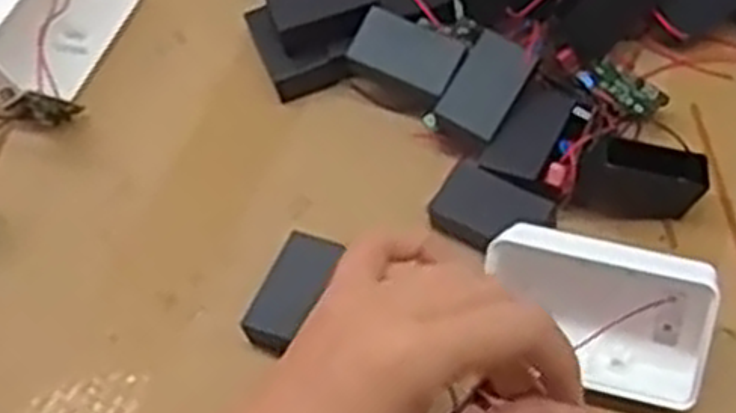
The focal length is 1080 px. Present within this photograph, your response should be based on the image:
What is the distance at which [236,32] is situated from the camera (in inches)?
21.93

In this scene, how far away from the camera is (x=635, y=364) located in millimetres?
417

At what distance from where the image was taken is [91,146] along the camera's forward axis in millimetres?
538

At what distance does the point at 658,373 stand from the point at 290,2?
0.809 ft

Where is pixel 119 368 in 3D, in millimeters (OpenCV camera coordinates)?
(-101, 67, 466)

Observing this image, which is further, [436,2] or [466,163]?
[436,2]

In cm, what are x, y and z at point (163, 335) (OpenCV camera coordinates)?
(-8.4, 5.4, 47.1)

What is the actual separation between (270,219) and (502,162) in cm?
10.7

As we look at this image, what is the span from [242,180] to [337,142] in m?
0.046

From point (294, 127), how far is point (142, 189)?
2.92 inches

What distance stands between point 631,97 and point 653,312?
0.382 ft

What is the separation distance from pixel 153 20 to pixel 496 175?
20.7 centimetres

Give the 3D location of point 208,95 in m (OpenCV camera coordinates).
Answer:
(-0.075, -0.053, 0.541)

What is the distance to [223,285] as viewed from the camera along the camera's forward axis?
0.478 m

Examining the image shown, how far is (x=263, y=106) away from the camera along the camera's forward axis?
53.3 cm

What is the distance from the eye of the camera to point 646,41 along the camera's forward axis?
1.692 ft

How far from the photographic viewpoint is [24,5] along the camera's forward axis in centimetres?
51.5

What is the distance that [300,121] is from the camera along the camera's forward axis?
0.525 metres

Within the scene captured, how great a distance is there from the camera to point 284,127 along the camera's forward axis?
52.5 centimetres
